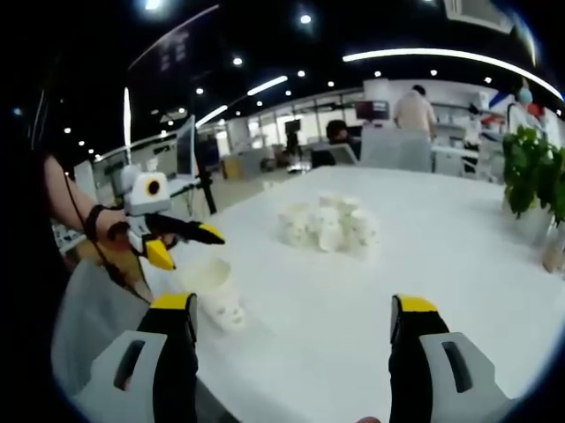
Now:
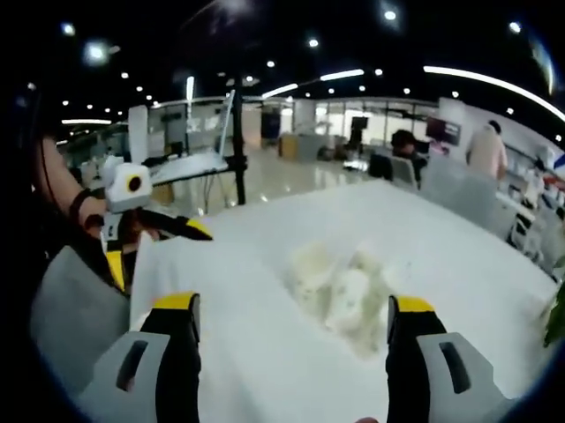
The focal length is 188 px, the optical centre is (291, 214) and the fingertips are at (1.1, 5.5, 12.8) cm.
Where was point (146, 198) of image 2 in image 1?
[165, 202]
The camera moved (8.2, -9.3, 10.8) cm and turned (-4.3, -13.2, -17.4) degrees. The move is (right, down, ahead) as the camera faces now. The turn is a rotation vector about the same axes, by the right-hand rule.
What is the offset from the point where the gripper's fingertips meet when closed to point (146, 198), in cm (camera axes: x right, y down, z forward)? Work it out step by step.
Match in image 1: (165, 202)
Lens distortion: too large to triangulate
Estimated depth ~ 22.2 cm
Right of the camera ~ -22.2 cm
Down from the camera ~ -2.4 cm
From the fingertips = (right, down, depth) - fingertips = (-22.2, -2.4, 22.2) - (1.1, 5.5, 12.8) = (-23.3, -7.9, 9.4) cm
Between the fingers? no
